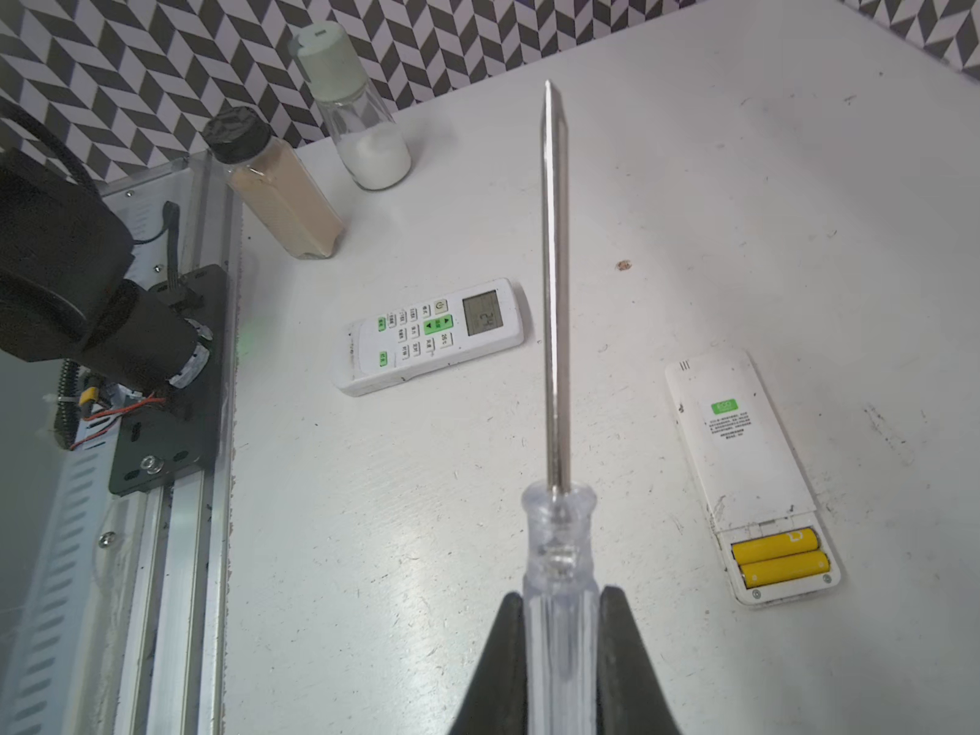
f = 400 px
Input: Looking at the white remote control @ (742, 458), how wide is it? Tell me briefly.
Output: It measures about 60 millimetres.
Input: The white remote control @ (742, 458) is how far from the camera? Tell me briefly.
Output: About 245 millimetres.
